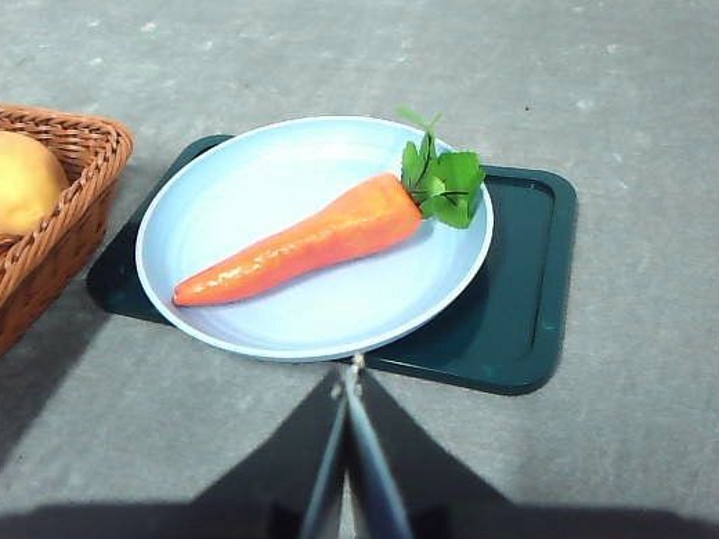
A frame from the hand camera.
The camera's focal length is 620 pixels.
Of point x=615, y=68 and point x=526, y=315, the one nearer the lens is point x=526, y=315.
Comparing how far point x=303, y=29 and point x=266, y=254 are from the camera, the farther is point x=303, y=29.
The range from the camera to the carrot at x=302, y=242 is 32.9 cm.
Point x=541, y=127 lies at roughly 44.3 cm from the camera.
Of the plate at x=227, y=328 and point x=519, y=206, the camera is closer to the plate at x=227, y=328.
